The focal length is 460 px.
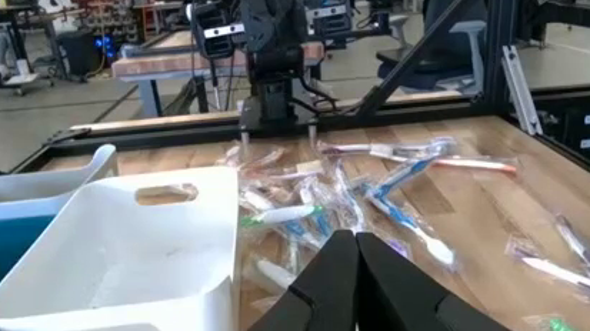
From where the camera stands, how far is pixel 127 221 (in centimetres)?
43.4

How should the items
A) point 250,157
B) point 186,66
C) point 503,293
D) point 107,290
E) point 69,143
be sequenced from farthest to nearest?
point 186,66 → point 69,143 → point 250,157 → point 107,290 → point 503,293

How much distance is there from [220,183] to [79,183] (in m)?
0.192

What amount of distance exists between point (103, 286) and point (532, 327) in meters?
0.344

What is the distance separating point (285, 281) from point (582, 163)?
41.1 cm

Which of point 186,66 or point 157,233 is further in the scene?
point 186,66

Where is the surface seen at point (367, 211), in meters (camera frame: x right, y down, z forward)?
(0.075, 0.048, 0.470)

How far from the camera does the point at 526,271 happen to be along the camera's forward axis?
0.360 metres

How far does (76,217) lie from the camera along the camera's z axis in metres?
0.390

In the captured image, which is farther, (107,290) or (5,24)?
(5,24)

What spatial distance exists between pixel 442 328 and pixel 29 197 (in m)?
0.557

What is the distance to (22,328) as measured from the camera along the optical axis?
0.249 meters

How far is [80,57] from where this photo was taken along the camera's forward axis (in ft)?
15.374

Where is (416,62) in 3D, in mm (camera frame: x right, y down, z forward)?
(192, -163, 728)

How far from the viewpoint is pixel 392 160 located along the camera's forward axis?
60.7 cm

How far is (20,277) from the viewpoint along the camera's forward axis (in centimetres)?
30.0

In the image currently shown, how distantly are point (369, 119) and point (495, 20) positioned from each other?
0.794ft

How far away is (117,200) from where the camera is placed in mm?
427

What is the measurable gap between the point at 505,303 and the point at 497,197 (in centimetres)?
18.7

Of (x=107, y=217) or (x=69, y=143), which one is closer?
(x=107, y=217)

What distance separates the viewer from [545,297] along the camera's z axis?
33.1cm

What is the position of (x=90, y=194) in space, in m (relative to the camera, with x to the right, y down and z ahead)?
(-0.180, 0.026, 0.413)

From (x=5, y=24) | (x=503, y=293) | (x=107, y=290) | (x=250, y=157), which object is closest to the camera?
(x=503, y=293)
